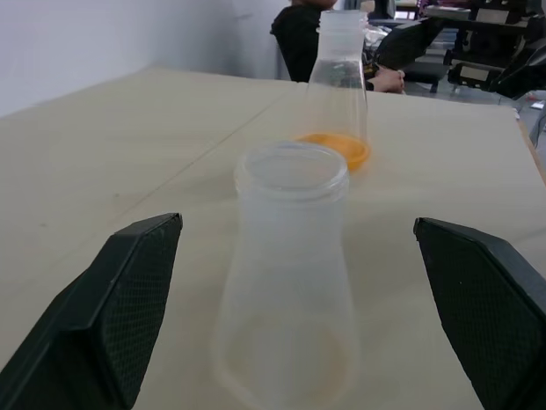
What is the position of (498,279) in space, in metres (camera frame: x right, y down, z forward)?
(0.043, 0.014, 0.066)

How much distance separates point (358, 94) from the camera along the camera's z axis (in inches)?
13.21

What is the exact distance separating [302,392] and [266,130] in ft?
1.276

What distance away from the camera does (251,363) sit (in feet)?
0.635

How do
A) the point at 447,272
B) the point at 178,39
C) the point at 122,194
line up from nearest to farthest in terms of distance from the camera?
the point at 447,272
the point at 122,194
the point at 178,39

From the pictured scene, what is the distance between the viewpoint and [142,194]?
1.173 ft

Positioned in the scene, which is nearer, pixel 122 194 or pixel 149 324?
pixel 149 324

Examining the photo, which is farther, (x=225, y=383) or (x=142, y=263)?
(x=225, y=383)

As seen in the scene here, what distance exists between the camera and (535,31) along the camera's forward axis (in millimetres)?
209

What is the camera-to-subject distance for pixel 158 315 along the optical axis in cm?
8.2

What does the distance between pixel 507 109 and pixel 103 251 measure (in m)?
0.733

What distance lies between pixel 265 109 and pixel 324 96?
0.274 meters

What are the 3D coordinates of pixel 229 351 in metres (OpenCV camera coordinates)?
(-0.025, 0.085, 0.198)

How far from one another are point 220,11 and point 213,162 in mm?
681

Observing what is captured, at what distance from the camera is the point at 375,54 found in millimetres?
229

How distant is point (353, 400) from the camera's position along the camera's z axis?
0.581ft

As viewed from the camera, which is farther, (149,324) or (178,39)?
(178,39)

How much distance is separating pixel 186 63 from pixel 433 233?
0.902 meters

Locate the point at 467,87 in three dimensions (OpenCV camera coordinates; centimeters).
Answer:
(14.5, -8.8, 25.6)

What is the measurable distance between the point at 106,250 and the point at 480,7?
0.867 feet

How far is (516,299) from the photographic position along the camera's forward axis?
0.061 metres

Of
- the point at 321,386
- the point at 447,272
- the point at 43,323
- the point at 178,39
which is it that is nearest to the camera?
the point at 43,323

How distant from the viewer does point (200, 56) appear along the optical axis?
2.954 ft
